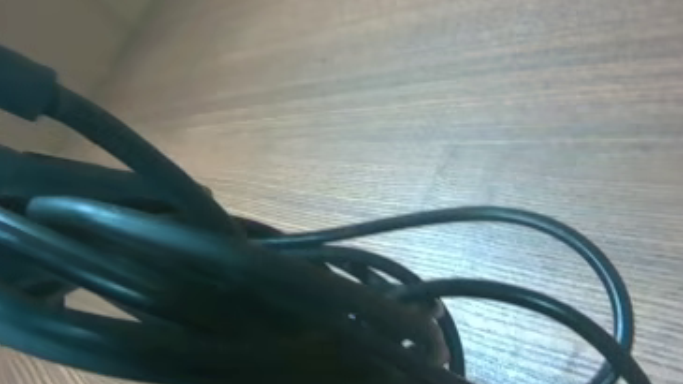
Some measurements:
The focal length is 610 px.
Operator: Would you say the spot at pixel (646,190) or the spot at pixel (36,368) is farther from the camera?
Robot: The spot at pixel (36,368).
Operator: What is the direct line distance between the spot at pixel (36,368) and the spot at pixel (577,223)?
Robot: 46.6 centimetres.
Operator: Measure the spot at pixel (479,272) to the spot at pixel (169,192), straight line.
Robot: 19.5 centimetres.
Operator: Based on this photo, what's the distance between the spot at pixel (431,214) and the spot at pixel (646,190)?
Robot: 10.3 centimetres.
Operator: Depth check: is the spot at pixel (169,192) in front of the spot at pixel (431,214) from the camera's point of view?
Robot: Yes.
Operator: Please tell me the depth of the spot at pixel (479,272) as seen from the camera.
Robot: 28.2 centimetres.
Operator: Which one is closer to the lens, the spot at pixel (577,223) or the spot at pixel (367,336), in this image?
Robot: The spot at pixel (367,336).
